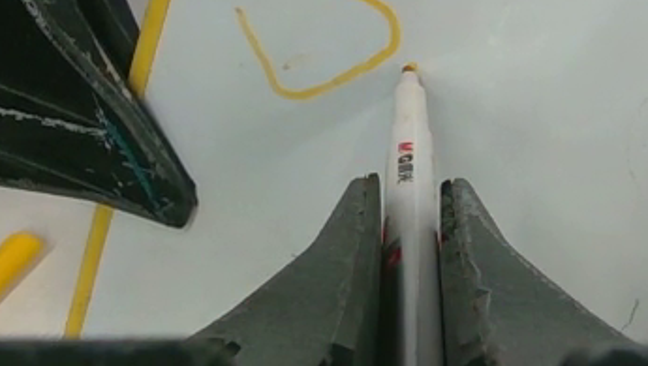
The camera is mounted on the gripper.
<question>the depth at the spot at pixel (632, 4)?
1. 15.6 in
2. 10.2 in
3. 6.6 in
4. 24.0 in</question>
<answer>3. 6.6 in</answer>
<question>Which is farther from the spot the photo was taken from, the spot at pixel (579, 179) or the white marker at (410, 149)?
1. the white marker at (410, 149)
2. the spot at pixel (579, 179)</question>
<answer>2. the spot at pixel (579, 179)</answer>
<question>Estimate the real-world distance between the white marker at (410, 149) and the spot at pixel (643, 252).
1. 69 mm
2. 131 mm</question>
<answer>1. 69 mm</answer>
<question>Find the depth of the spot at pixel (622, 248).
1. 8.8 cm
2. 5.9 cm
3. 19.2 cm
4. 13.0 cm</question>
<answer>3. 19.2 cm</answer>
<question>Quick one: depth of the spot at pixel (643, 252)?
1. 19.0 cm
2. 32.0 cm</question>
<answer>1. 19.0 cm</answer>
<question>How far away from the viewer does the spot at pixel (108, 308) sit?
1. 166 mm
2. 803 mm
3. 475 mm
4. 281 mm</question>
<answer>4. 281 mm</answer>
